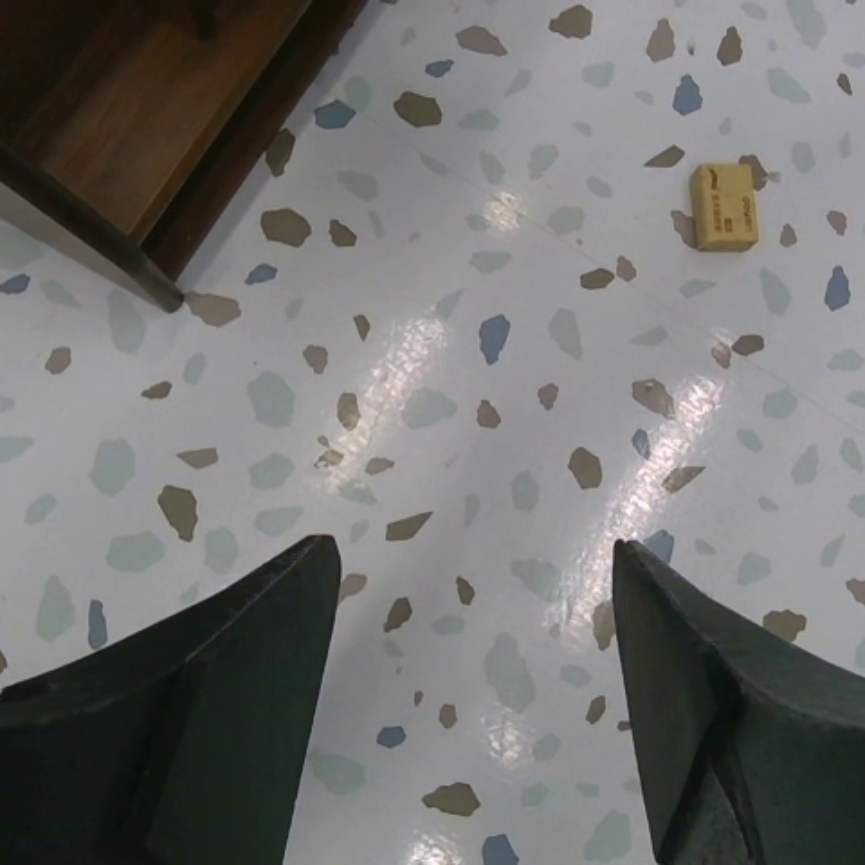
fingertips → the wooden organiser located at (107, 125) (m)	0.18
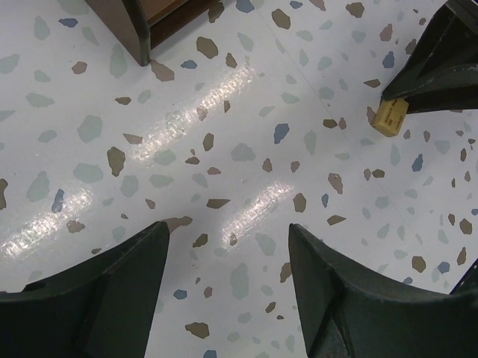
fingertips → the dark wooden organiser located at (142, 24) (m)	0.12
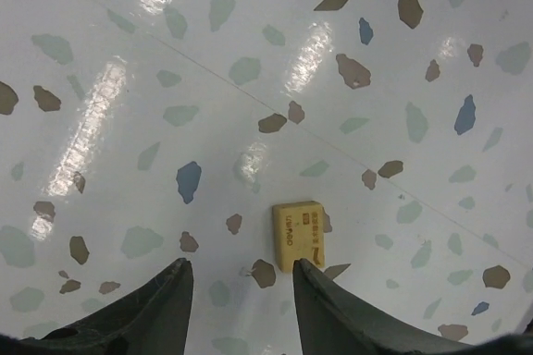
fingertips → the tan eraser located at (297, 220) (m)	0.04
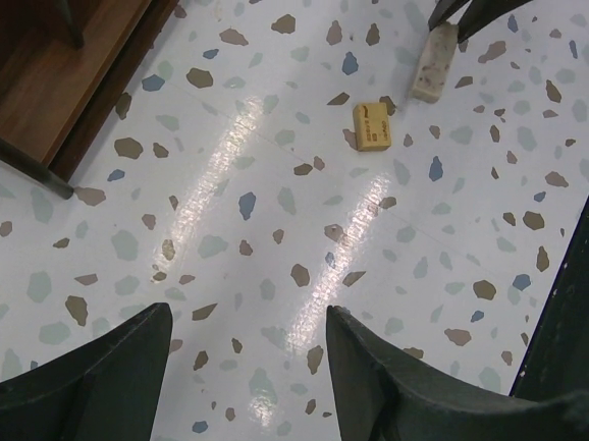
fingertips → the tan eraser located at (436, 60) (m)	0.23
